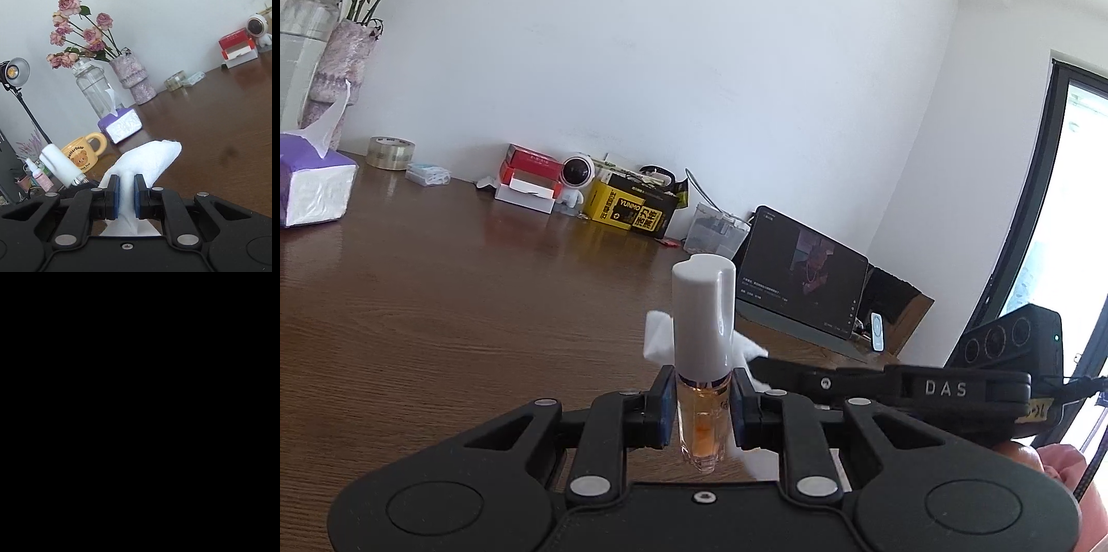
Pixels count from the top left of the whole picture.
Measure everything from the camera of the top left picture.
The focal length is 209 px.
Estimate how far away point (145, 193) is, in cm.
10.3
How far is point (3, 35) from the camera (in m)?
1.371
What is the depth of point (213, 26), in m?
0.665
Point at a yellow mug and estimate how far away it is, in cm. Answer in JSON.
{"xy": [84, 153], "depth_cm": 53.7}
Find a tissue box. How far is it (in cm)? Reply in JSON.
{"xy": [122, 126], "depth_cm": 57.8}
